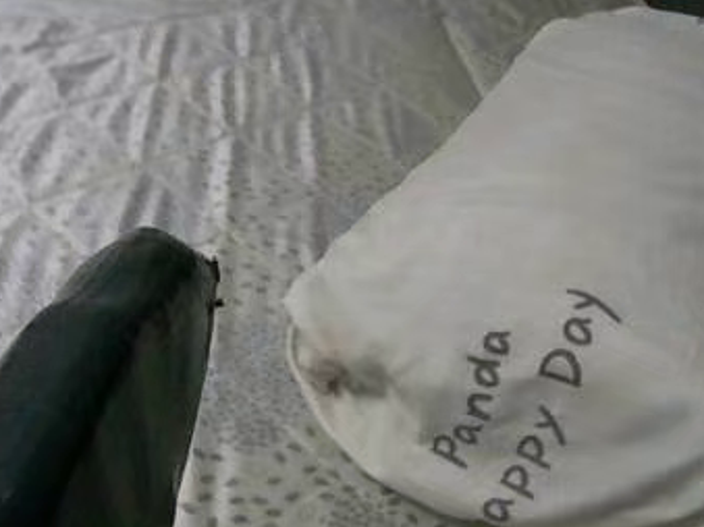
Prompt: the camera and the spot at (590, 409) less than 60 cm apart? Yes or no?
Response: Yes

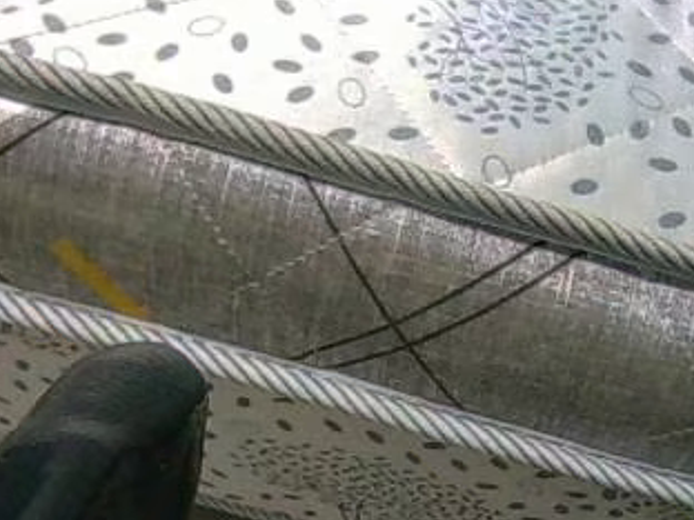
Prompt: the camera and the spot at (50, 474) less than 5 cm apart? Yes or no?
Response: No

